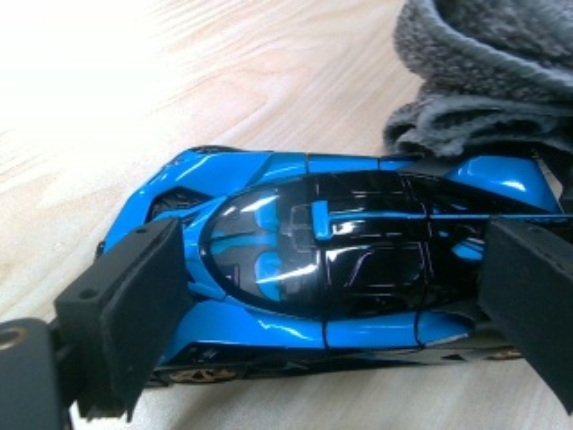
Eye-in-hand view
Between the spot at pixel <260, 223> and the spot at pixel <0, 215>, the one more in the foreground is the spot at pixel <260, 223>.
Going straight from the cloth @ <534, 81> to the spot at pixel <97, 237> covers 13.6cm.
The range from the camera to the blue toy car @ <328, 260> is 9.9cm.
